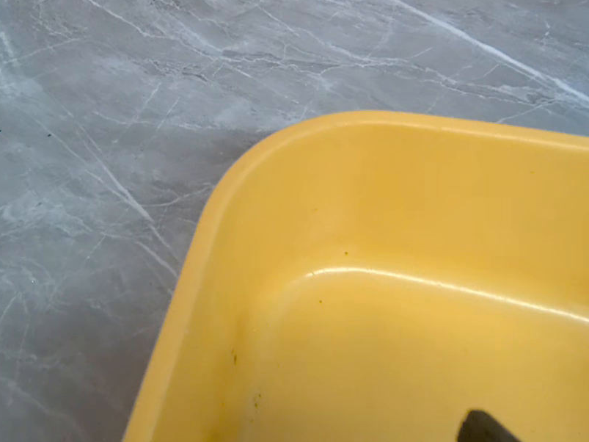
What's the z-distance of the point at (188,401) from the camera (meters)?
0.124m

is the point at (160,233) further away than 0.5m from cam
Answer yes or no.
No

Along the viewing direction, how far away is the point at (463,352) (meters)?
0.180m

